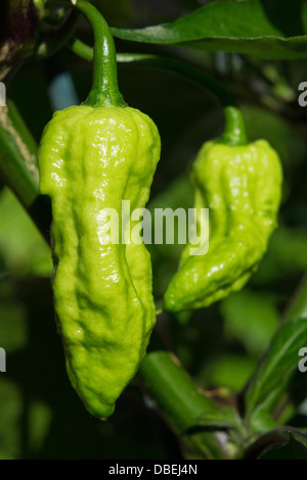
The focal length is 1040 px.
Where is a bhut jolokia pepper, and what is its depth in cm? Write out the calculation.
Pixel: (229, 219)
Opposite edges: (201, 306), (237, 110)
Apparent size = sqrt((237 - 201)^2 + (306 - 110)^2) = 199 px
Real size: about 4.5 cm
Distance from the camera = focal length * real size / apparent size = 1040 * 4.5 / 199 = 23.5 cm
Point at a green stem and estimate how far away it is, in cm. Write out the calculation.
Pixel: (193, 75)
Opposite edges: (75, 40), (243, 120)
Apparent size = sqrt((243 - 75)^2 + (120 - 40)^2) = 186 px
Real size: about 4.3 cm
Distance from the camera = focal length * real size / apparent size = 1040 * 4.3 / 186 = 24.0 cm
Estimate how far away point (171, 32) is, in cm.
22.6
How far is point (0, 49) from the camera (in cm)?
21.4
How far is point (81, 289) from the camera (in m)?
0.201
